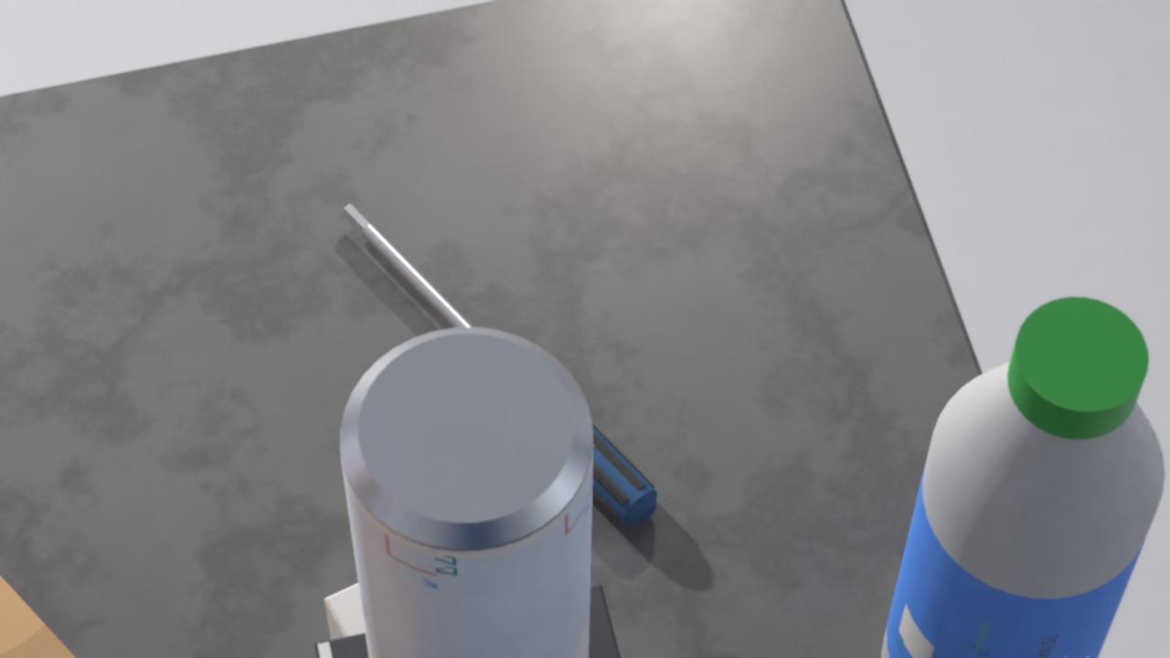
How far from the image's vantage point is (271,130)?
86.7 cm

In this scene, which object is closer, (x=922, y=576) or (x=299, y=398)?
(x=922, y=576)

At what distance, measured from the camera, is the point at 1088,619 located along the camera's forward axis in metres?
0.693

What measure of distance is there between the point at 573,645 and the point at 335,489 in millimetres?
174

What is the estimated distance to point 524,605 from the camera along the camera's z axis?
60.3cm

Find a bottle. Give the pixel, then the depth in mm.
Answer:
(1033,497), 650 mm

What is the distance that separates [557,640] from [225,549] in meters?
0.188

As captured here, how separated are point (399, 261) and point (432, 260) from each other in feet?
0.047

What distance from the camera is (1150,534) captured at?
1.751 m

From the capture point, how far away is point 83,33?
6.371 feet

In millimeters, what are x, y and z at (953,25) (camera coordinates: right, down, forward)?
(256, -211, 1952)

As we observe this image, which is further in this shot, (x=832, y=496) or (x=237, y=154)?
(x=237, y=154)

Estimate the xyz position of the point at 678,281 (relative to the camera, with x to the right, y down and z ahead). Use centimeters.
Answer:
(2.8, -1.4, 84.0)

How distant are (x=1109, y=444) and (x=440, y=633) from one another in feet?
0.525

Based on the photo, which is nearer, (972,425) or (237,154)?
(972,425)

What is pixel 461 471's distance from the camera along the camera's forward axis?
22.77 inches

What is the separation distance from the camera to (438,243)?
846 millimetres

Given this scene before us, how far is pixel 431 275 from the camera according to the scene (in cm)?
84.0
